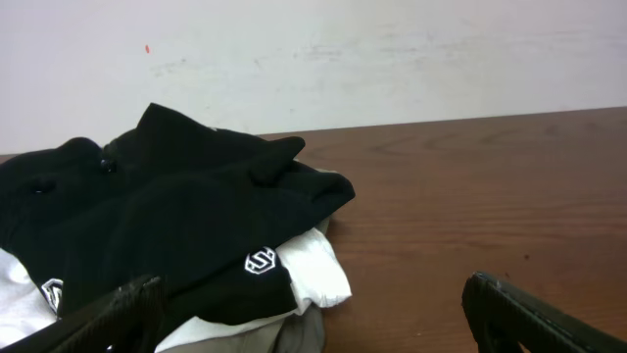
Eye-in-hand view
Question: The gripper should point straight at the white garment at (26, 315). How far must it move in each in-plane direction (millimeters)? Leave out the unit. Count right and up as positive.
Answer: -165, -78

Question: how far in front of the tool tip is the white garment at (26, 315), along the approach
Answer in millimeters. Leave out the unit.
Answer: 56

